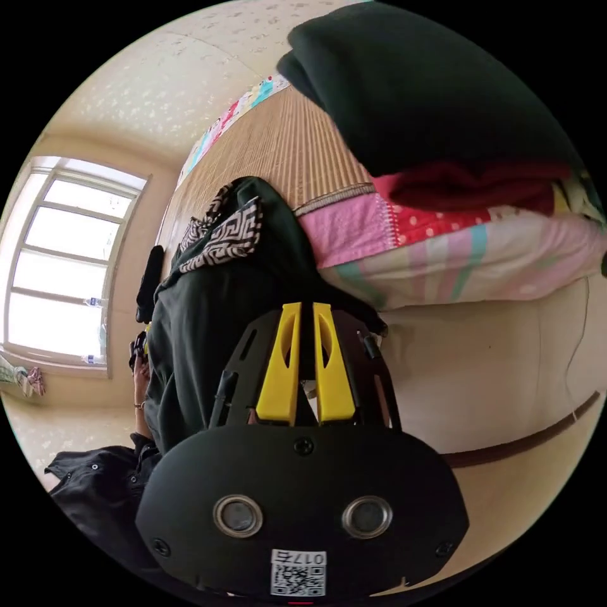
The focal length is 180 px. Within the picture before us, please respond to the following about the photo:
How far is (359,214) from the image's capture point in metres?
0.181

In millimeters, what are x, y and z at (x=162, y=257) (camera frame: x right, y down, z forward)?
(-756, -290, 744)

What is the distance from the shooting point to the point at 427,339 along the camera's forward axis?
24.63 inches

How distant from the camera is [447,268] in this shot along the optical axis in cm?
17.3

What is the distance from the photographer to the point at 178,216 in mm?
704

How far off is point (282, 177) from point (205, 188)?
19.29 inches

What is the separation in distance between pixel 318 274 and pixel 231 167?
49.3cm

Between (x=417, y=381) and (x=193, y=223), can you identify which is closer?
(x=193, y=223)

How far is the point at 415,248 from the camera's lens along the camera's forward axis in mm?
167

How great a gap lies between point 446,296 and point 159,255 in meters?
1.163

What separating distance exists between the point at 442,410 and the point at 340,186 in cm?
88.0

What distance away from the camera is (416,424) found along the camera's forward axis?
598mm

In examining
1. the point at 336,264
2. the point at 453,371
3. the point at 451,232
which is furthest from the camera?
the point at 453,371

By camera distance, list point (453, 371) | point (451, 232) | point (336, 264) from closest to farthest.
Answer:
point (451, 232) < point (336, 264) < point (453, 371)

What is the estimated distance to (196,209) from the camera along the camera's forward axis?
0.517 metres

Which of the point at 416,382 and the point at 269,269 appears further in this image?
the point at 416,382

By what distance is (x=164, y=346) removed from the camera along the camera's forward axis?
28.0 centimetres

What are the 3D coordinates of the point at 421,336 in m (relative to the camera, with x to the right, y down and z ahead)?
(0.497, 0.104, 0.642)

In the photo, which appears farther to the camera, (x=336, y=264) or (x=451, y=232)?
(x=336, y=264)

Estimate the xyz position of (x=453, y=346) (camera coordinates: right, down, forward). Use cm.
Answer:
(61.8, 14.3, 56.0)

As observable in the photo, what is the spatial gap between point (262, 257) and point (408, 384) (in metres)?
0.771

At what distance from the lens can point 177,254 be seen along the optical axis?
1.488 ft

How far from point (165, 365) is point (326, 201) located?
15.35 inches
